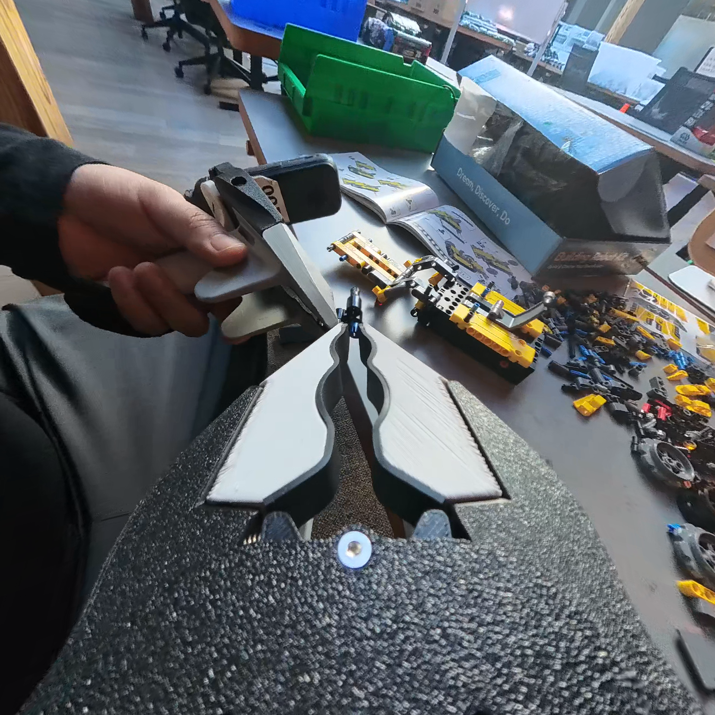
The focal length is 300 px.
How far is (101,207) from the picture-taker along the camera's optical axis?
0.174 metres

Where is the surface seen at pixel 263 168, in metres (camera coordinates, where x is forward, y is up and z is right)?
(0.232, 0.146, -0.073)

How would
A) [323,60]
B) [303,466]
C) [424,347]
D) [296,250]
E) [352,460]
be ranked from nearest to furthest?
[303,466]
[296,250]
[424,347]
[323,60]
[352,460]

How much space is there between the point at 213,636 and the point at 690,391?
456 millimetres

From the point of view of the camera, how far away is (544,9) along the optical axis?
2346 mm

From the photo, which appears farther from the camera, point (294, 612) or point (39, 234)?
point (39, 234)

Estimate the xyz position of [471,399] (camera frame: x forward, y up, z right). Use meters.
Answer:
(0.091, -0.013, 0.035)

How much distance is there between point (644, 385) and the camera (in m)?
0.312

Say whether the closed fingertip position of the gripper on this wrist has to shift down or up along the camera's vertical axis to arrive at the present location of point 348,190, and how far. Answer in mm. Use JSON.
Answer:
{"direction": "up", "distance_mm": 212}

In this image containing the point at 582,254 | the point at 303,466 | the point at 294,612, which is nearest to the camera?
the point at 294,612

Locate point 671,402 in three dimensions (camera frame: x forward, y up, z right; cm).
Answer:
(30.5, -4.5, 31.9)

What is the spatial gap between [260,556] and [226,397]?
0.278 metres

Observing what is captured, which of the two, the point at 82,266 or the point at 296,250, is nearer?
the point at 296,250

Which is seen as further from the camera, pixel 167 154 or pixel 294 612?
pixel 167 154

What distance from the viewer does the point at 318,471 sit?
0.069 meters

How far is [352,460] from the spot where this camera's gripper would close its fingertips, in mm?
804

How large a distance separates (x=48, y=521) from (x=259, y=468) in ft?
0.606

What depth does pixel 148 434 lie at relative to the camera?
0.823 feet

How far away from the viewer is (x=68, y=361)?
0.263m

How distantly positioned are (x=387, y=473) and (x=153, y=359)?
0.979 feet

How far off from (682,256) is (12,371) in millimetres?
2430

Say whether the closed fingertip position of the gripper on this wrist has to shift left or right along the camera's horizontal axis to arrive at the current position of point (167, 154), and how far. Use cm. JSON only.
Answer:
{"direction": "left", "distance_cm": 111.4}

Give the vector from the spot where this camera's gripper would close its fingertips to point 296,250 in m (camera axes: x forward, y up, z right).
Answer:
(0.003, 0.042, -0.031)

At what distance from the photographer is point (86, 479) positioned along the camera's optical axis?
8.39 inches

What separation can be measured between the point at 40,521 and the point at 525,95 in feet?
1.985

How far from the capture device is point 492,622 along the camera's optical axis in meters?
0.043

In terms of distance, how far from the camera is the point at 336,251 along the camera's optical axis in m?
0.299
